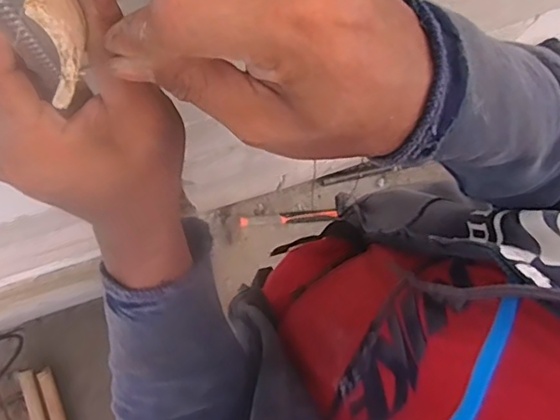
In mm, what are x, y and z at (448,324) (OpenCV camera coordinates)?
(92, 61, 325)

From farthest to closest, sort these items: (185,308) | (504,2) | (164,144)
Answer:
(504,2) > (185,308) > (164,144)

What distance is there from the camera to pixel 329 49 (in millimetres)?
183

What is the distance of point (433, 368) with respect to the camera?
12.28 inches

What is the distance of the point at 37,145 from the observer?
219 millimetres

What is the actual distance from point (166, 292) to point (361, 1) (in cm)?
20.1

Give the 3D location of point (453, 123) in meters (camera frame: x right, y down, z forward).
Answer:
(0.072, -0.038, 0.233)

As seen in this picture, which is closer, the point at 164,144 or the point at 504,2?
the point at 164,144

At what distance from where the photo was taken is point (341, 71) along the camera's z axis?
19.0cm

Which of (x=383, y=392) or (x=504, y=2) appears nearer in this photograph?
(x=383, y=392)

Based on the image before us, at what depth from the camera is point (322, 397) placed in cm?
38.2

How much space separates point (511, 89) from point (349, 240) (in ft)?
1.05

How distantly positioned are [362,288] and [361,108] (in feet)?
0.92

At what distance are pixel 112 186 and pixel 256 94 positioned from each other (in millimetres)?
84

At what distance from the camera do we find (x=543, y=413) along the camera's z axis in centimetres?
24.3

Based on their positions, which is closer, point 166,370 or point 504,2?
point 166,370

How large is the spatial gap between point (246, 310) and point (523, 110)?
1.114 feet

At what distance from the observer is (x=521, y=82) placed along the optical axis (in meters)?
0.26

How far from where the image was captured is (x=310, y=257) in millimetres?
560

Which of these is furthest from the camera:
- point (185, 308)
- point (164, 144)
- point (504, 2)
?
point (504, 2)

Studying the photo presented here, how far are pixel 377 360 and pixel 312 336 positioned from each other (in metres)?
0.09

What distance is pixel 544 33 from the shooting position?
2.921 ft

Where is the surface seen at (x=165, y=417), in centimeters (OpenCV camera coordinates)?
(-7.3, 12.6, 35.4)
